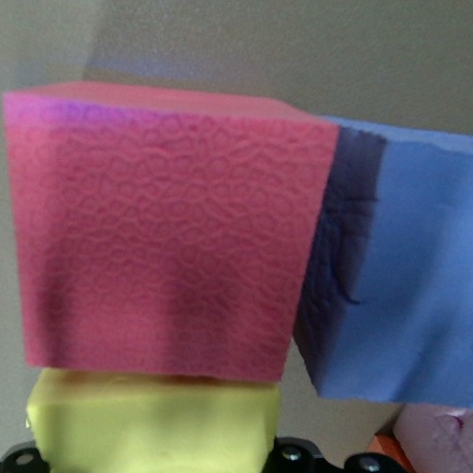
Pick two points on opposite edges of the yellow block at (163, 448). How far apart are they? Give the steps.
True span ≈ 5.9 cm
Opposite edges: (34, 440), (267, 456)
Span in pixels = √((267 − 34)² + (456 − 440)²) = 234 px
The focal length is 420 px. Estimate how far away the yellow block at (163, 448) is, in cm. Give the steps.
Depth = focal length × true span / span in pixels = 420 × 5.9 / 234 = 10.6 cm
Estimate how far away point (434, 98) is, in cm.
12.8
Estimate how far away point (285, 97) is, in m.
0.128
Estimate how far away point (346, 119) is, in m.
0.127
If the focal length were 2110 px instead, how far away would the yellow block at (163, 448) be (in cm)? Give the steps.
Depth = focal length × true span / span in pixels = 2110 × 5.9 / 234 = 53.2 cm
